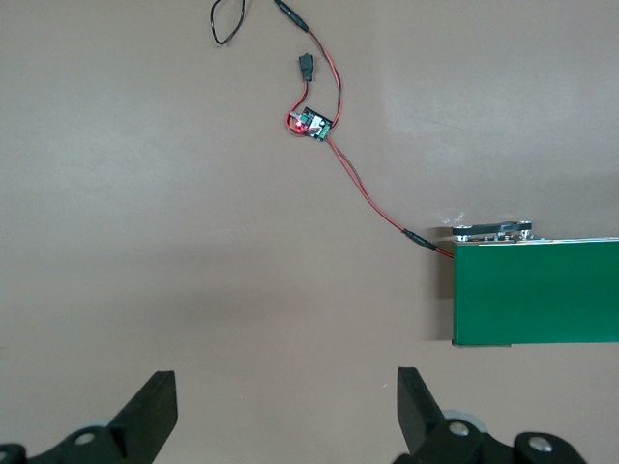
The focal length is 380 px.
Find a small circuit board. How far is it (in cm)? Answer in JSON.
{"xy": [316, 126], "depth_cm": 57.1}
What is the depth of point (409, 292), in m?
0.611
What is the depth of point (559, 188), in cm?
57.2
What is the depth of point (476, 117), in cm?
56.4
